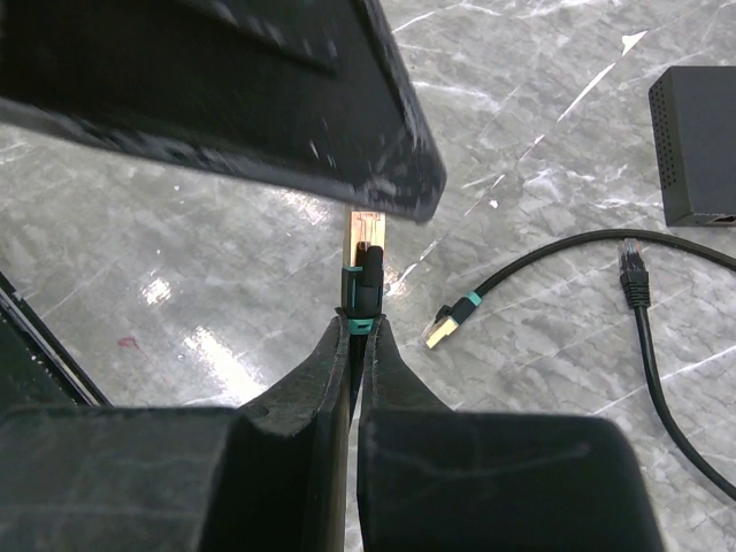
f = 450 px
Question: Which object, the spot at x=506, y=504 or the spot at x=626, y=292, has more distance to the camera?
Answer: The spot at x=626, y=292 is deeper.

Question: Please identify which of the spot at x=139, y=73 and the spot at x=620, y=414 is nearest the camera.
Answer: The spot at x=139, y=73 is nearer.

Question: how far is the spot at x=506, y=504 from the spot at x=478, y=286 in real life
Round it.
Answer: It's about 26 cm.

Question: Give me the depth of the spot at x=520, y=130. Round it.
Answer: About 30 cm.

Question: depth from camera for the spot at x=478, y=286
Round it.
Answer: It's roughly 28 cm from the lens.

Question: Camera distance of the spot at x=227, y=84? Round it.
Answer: It's 8 cm away.

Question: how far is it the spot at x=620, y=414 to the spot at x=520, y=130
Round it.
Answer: 19 cm

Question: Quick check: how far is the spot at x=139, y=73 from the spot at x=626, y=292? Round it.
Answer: Roughly 28 cm in a straight line.

